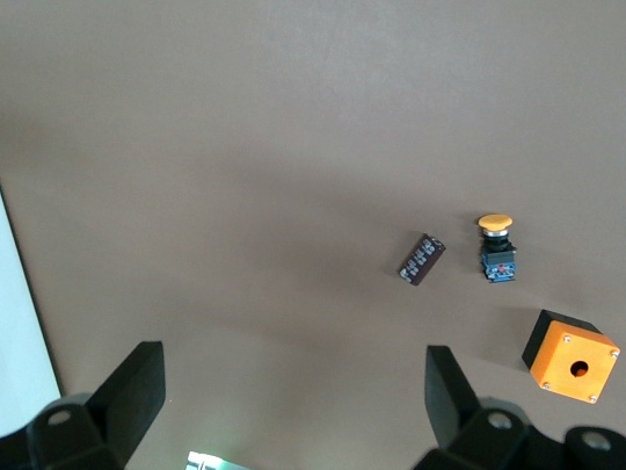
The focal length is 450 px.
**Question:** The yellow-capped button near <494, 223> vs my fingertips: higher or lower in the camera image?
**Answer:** Higher.

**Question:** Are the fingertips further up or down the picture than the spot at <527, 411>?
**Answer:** Up.

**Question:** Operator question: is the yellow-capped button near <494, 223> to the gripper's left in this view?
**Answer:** No.

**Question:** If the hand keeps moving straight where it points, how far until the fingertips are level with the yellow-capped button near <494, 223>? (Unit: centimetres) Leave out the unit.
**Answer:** 37.2

